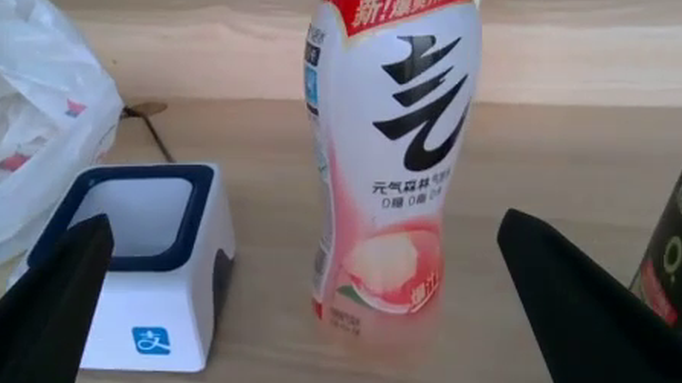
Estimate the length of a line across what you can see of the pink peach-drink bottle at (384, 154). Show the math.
Real span ≈ 5.4 cm
Edge pixels: (316, 154), (456, 154)
Apparent span = 456 − 316 = 140 px
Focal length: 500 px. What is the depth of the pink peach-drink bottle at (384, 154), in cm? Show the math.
Depth = focal length × real span / apparent span = 500 × 5.4 / 140 = 19.3 cm
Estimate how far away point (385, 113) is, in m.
0.172
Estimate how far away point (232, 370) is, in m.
0.261
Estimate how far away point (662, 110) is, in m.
0.459
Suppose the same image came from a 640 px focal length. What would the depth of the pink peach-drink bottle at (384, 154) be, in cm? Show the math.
Depth = focal length × real span / apparent span = 640 × 5.4 / 140 = 24.7 cm
